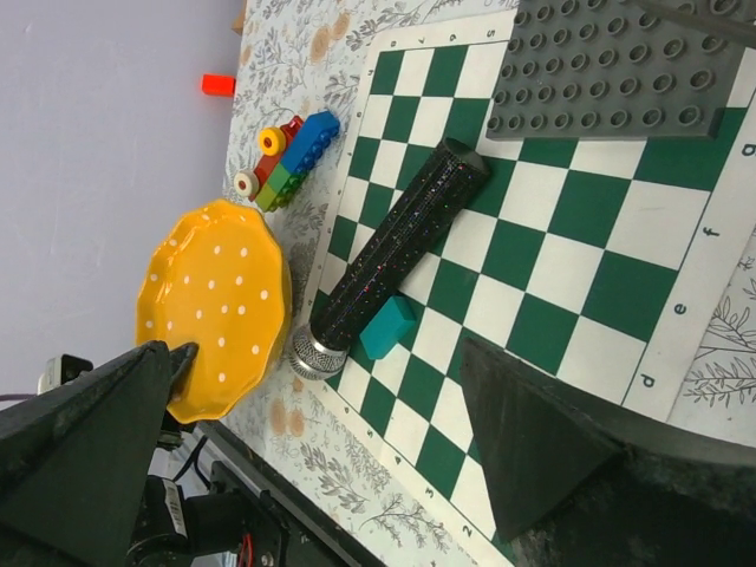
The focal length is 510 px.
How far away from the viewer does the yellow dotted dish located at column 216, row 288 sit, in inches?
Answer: 18.4 in.
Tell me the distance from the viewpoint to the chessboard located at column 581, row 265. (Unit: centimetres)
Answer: 27.5 cm.
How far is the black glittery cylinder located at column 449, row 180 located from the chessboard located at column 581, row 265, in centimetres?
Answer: 9.4 cm.
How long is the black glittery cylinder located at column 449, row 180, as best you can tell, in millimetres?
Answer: 185 mm.
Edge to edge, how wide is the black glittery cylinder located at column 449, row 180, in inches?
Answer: 1.5 in.
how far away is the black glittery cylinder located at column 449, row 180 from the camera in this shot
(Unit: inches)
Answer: 12.7 in.
